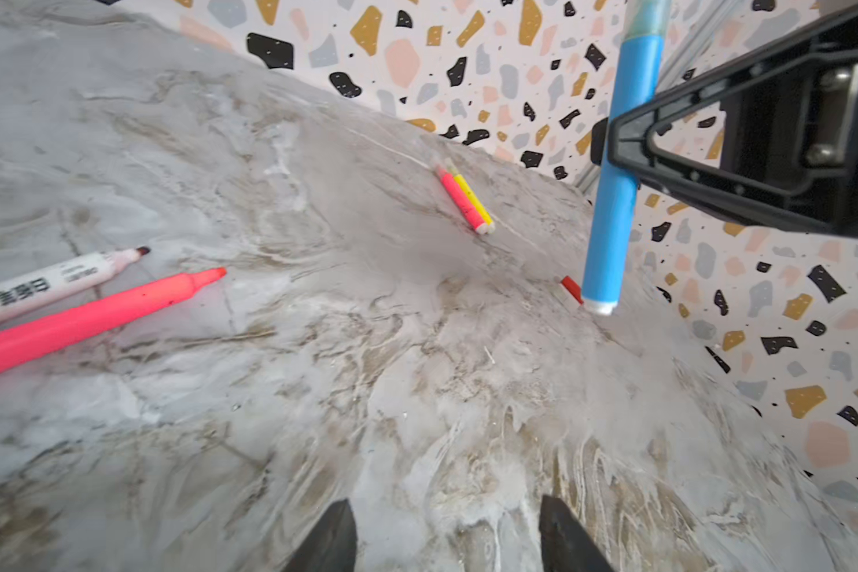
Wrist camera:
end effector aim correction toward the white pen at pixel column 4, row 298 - Left: 0.203 m / up: 0.009 m
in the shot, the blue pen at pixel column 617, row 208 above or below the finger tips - Above
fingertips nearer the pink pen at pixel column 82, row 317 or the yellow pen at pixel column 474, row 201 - The pink pen
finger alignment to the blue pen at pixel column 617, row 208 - Right: 0.068 m / up: 0.049 m
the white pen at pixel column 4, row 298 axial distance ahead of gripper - 0.102 m
